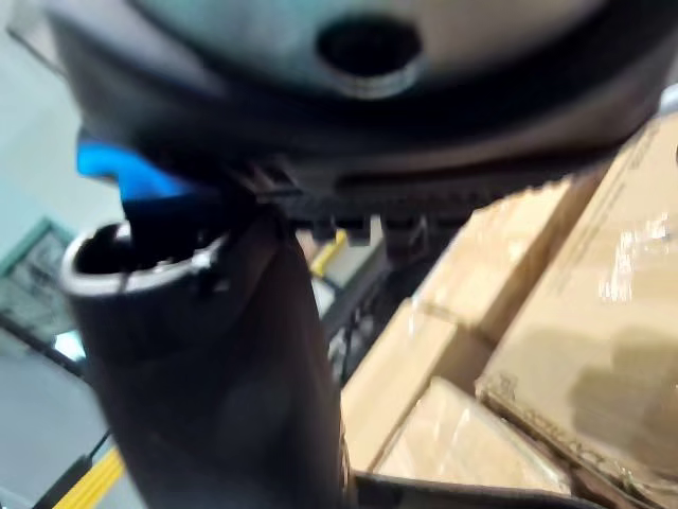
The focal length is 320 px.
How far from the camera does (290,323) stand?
62 mm

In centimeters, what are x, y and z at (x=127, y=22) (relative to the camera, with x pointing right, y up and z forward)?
(-2.9, 3.2, 4.2)

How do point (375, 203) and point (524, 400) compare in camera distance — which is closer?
point (375, 203)

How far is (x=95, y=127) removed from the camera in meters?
0.053

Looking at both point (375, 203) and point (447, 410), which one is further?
point (447, 410)

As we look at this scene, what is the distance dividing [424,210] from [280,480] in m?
0.063

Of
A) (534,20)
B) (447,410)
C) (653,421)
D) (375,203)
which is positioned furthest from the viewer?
(447,410)

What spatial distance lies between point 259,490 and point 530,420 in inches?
6.55

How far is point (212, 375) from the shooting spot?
0.167ft

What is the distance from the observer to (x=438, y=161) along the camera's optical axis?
56 mm

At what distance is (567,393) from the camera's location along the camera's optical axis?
16.7 cm

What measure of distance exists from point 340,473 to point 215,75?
9.1 centimetres

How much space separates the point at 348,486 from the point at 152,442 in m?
0.059

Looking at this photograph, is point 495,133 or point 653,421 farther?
point 653,421

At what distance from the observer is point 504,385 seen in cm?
19.6

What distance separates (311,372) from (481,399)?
179 millimetres

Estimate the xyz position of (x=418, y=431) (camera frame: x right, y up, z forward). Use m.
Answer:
(0.049, -0.116, 0.218)

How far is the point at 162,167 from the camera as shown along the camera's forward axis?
0.054m

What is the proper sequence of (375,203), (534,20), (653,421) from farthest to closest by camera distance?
(653,421)
(375,203)
(534,20)

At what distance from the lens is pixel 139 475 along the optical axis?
5.6cm

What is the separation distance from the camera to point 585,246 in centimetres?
21.2

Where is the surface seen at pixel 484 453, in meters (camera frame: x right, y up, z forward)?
(0.075, -0.105, 0.176)

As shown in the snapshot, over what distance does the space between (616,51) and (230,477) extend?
0.093 metres
